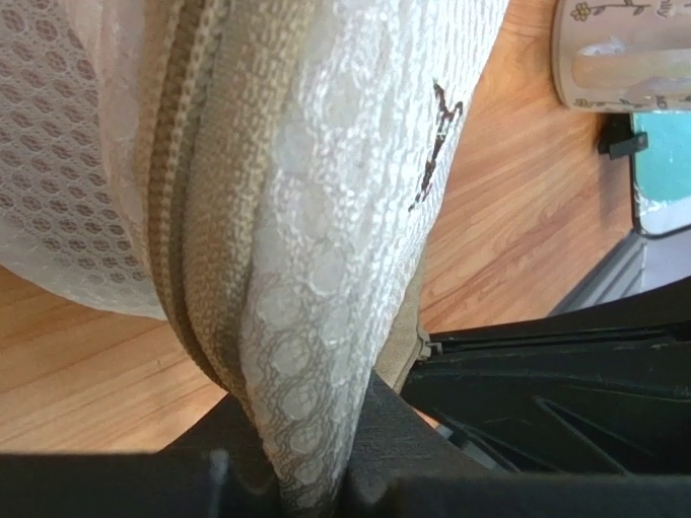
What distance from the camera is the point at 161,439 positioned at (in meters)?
0.181

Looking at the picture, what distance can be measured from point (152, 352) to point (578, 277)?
427 mm

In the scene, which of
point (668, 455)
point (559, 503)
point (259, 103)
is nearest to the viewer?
point (559, 503)

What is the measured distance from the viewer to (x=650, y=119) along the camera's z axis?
1.668 feet

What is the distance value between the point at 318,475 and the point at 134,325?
10.5 cm

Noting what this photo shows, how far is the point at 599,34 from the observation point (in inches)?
14.98

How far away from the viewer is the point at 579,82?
39.8 cm

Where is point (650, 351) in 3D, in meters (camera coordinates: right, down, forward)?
(0.076, 0.023, 0.167)

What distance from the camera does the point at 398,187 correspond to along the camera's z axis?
75mm

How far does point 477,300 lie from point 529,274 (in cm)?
8.3

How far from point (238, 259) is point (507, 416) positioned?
0.446 feet

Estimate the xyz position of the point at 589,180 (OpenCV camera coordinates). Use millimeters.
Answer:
(188, -60, 515)

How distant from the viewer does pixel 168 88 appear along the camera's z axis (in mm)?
63

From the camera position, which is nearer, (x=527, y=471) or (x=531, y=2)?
(x=527, y=471)

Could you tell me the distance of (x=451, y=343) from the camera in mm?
187

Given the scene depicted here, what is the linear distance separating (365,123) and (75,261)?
89 mm

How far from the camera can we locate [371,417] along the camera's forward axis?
90 mm

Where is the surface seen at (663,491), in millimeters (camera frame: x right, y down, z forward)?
(16, 12, 33)

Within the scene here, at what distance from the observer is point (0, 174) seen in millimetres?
117

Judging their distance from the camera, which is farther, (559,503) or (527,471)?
(527,471)

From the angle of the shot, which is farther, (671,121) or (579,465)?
(671,121)

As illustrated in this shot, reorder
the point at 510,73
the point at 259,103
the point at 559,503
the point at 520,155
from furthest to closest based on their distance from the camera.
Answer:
the point at 520,155
the point at 510,73
the point at 259,103
the point at 559,503

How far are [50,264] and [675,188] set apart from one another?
1.716ft
